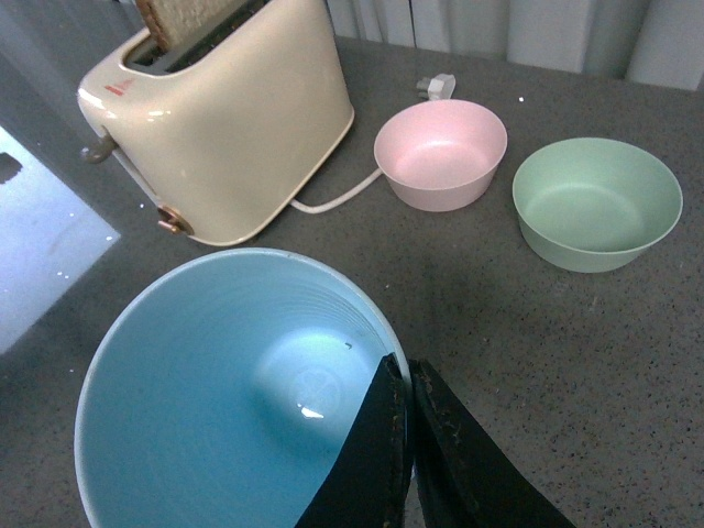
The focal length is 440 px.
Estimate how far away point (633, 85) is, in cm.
44.6
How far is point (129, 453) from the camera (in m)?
0.114
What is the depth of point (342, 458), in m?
0.068
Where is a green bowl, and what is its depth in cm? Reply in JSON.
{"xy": [594, 202], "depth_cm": 37.0}
